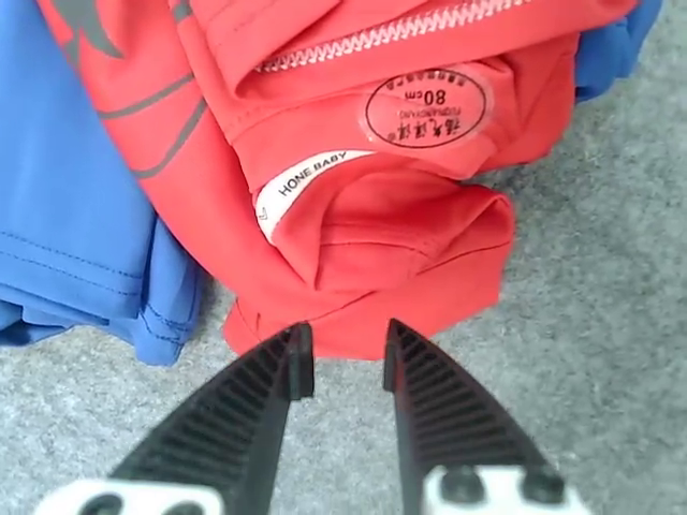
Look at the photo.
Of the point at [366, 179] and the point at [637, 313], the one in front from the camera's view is the point at [366, 179].
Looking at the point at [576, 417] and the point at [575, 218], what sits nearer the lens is the point at [575, 218].
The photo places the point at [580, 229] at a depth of 18.4 cm.
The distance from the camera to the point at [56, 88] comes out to 14.3 cm.
